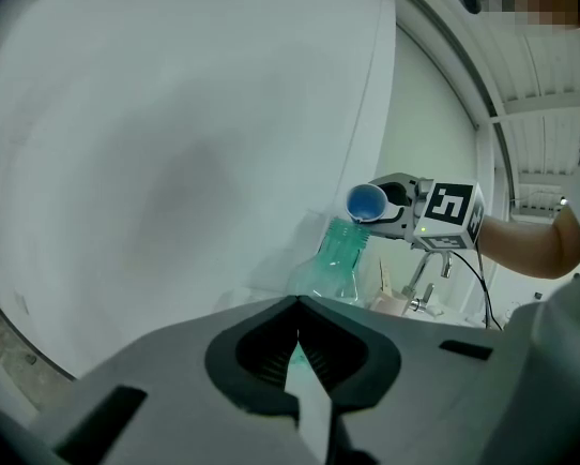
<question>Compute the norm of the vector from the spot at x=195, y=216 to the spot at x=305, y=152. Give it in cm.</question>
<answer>approximately 25.5 centimetres</answer>
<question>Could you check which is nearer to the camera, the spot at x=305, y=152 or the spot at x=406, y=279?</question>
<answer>the spot at x=305, y=152</answer>
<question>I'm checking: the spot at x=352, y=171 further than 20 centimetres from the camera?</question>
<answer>yes</answer>
